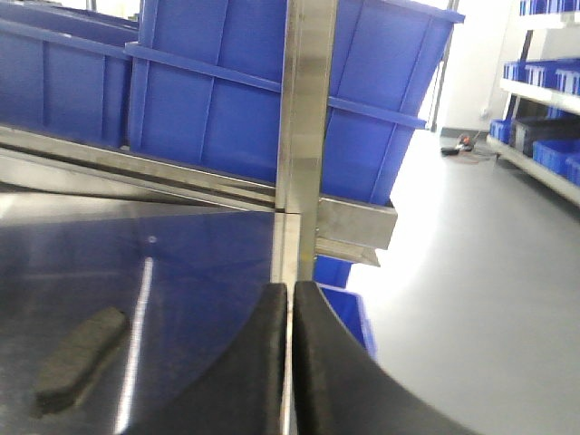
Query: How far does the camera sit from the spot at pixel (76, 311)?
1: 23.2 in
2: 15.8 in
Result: 2: 15.8 in
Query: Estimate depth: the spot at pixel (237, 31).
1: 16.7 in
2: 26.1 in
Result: 2: 26.1 in
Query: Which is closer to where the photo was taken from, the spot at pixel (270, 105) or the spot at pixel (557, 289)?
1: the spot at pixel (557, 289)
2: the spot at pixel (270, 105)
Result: 2: the spot at pixel (270, 105)
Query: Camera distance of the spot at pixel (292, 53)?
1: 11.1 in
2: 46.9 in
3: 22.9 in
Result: 3: 22.9 in
